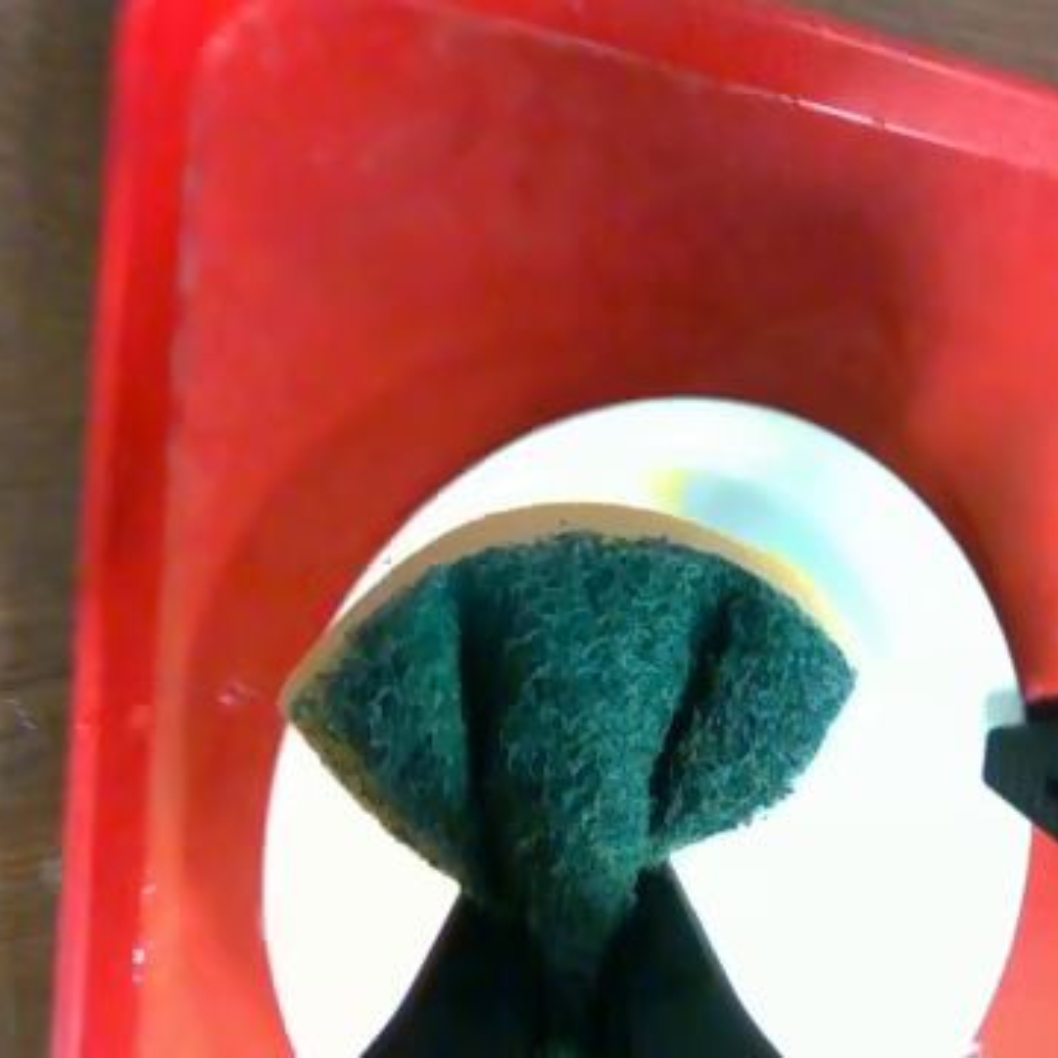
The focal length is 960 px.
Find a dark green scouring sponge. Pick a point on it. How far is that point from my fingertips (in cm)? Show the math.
Where the fingertips would meet: at (571, 869), depth ≈ 9.5 cm
Dark green scouring sponge: at (580, 706), depth ≈ 8.0 cm
Ahead = object depth - fingertip depth = 8.0 - 9.5 = -1.5 cm
Right of the fingertips ≈ 0.1 cm
Down from the fingertips ≈ -1.9 cm
Straight-line distance = √(ahead² + right² + down²) = √((-1.5)² + 0.1² + (-1.9)²) = 2.4 cm
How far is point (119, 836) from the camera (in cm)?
17.8
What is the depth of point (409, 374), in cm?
20.9
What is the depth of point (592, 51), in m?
0.230
